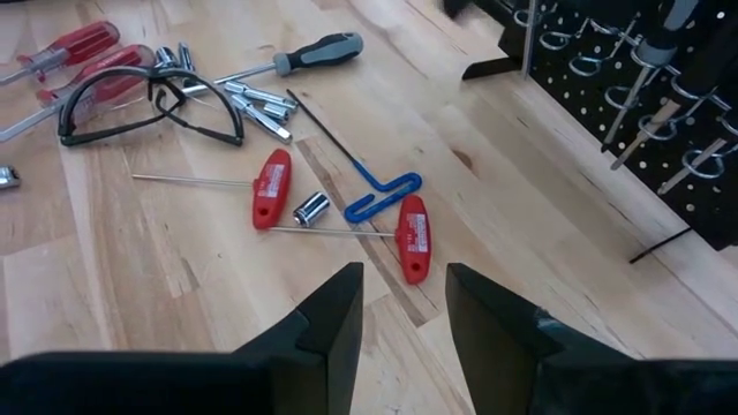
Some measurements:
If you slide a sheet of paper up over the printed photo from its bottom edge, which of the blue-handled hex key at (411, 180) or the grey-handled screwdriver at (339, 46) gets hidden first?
the blue-handled hex key
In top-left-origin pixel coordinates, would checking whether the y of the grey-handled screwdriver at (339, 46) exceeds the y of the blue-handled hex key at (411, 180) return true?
no
